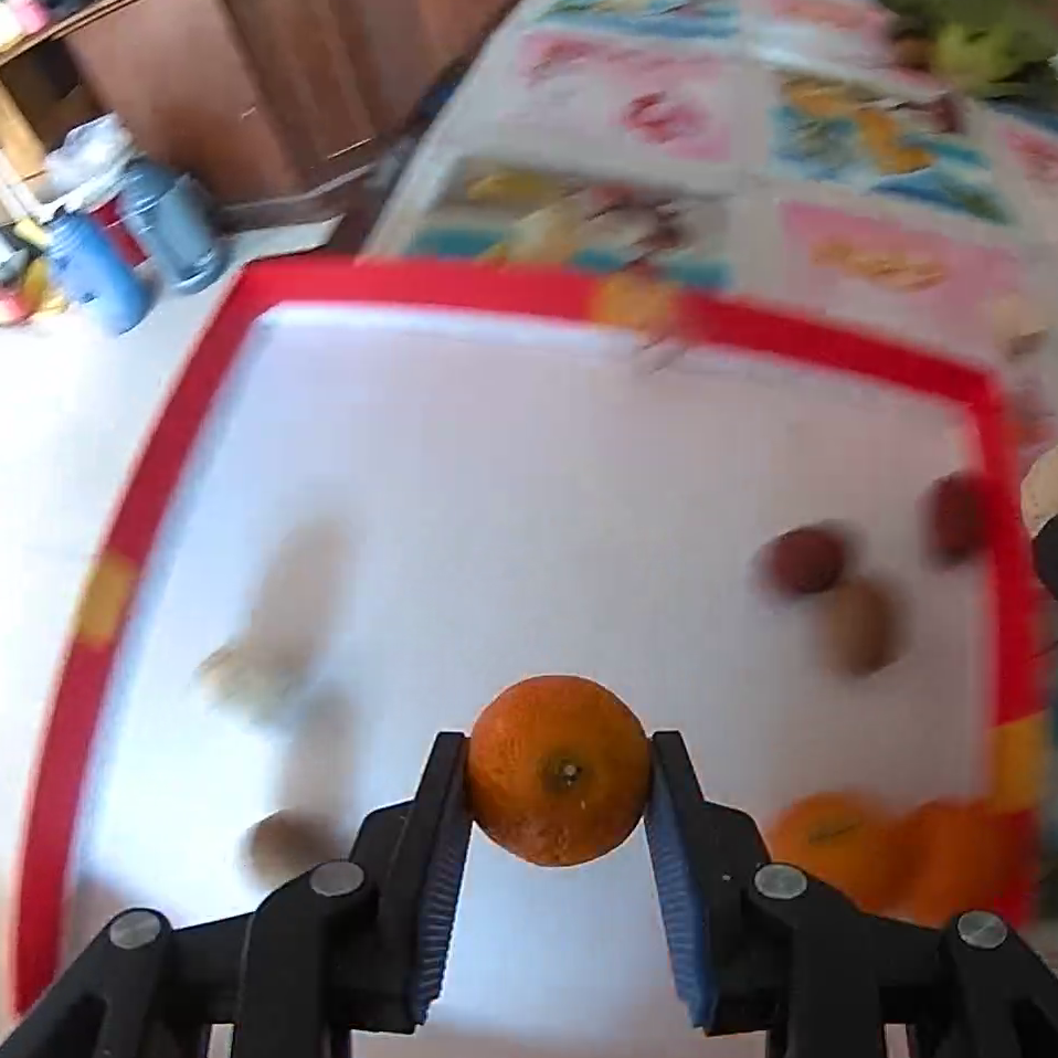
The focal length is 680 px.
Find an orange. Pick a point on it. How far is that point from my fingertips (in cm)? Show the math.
Where the fingertips would meet: pixel (553, 761), depth: about 13.1 cm
Orange: pixel (558, 754), depth: about 10.2 cm
Forward = object depth - fingertip depth = 10.2 - 13.1 = -2.9 cm
Right of the fingertips: about 0.1 cm
Down from the fingertips: about -0.9 cm
Straight-line distance = sqrt(forward^2 + right^2 + down^2) = sqrt((-2.9)^2 + 0.1^2 + (-0.9)^2) = 3.0 cm
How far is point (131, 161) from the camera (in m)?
1.04
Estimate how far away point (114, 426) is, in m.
1.21
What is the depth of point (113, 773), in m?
0.17
